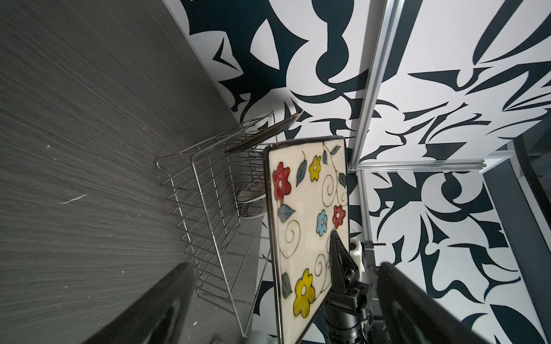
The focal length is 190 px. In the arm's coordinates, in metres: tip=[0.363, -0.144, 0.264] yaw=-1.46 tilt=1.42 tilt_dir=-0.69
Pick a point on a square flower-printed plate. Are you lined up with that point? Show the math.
Square flower-printed plate: pixel (305, 165)
Where the gripper would land if lowered vertically: left of the image
Offset right in the image: about 0.123 m
Offset up in the image: about 0.088 m
Image right, in the arm's axes = (cos(yaw), sin(yaw)) = (cos(-1.46), sin(-1.46)) = (0.111, -0.994)
Image up, in the arm's axes = (-sin(yaw), cos(yaw)) = (0.994, 0.111)
Move = offset right * image right + offset up * image up = 0.123 * (0.111, -0.994) + 0.088 * (0.994, 0.111) = (0.101, -0.112) m
Goal = tip + move = (0.363, -0.144) + (0.101, -0.112) = (0.464, -0.256) m
Distance to move = sqrt(0.101^2 + (-0.112)^2) = 0.151 m
Lined up (within 0.02 m)? 0.151 >= 0.02, so no
